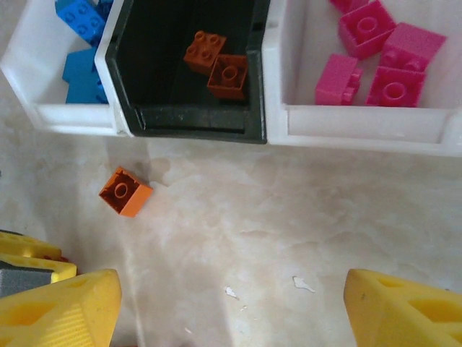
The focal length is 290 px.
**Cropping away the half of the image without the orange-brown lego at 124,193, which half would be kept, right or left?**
Left

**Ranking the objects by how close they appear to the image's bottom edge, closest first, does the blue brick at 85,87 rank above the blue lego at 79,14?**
Yes

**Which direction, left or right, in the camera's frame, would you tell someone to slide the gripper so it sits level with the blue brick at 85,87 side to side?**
Left

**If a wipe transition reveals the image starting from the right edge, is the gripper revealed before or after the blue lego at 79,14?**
Before

